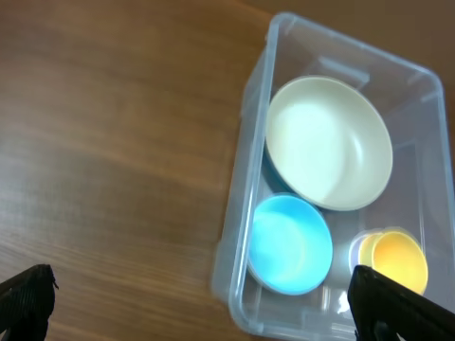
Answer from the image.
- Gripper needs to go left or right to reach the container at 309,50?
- Right.
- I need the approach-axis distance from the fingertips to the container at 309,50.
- 39.8 cm.
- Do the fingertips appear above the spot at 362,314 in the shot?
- Yes.
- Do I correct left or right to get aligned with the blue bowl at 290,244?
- Right.
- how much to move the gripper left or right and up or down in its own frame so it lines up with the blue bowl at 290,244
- Right by 11.9 cm / down by 20.0 cm.
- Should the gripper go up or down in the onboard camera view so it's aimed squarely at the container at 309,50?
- Up.
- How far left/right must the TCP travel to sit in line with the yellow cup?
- Right by 21.6 cm.
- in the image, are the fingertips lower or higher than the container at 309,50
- Lower.
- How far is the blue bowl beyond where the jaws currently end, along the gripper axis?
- 25.8 cm.
